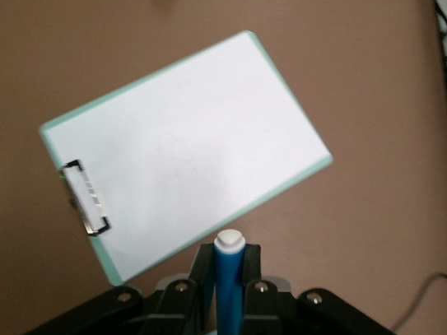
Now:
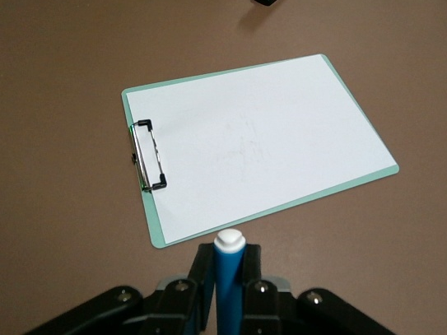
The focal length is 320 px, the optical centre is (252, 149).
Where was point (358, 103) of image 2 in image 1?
[290, 88]
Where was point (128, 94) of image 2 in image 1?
[47, 131]
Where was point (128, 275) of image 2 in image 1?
hidden
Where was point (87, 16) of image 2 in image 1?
out of view
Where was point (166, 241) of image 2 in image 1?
[123, 279]
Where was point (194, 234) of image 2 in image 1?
[146, 267]
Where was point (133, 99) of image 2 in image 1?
[55, 136]
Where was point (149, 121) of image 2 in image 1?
[78, 161]
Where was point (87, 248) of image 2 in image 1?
[54, 301]
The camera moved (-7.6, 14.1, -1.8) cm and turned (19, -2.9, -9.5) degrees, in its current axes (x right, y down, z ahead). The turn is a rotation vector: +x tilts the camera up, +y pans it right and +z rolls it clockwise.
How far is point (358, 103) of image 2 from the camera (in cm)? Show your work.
Match in image 1: (290, 88)
Lens distortion: small
Without the rotation = (290, 88) rotated by (-19, 2.9, 9.5) degrees = (307, 203)
Parallax in y = 203 − 103 = 100 px
Pixels from centre = 203 − 149 = 54 px
Depth = (focal length × move down − pixels from centre × move ahead) ÷ parallax = (320 × 14.1 − 54 × (-1.8)) ÷ 100 = (4512 − (-97.2)) ÷ 100 = 4609.2 ÷ 100 = 46.1 cm
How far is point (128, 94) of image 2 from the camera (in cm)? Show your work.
Match in image 1: (47, 131)
Lens distortion: small
Without the rotation = (47, 131) rotated by (-19, 2.9, 9.5) degrees = (62, 205)
Parallax in y = 205 − 94 = 111 px
Pixels from centre = 205 − 149 = 56 px
Depth = (focal length × move down − pixels from centre × move ahead) ÷ parallax = (320 × 14.1 − 56 × (-1.8)) ÷ 111 = (4512 − (-100.8)) ÷ 111 = 4612.8 ÷ 111 = 41.6 cm
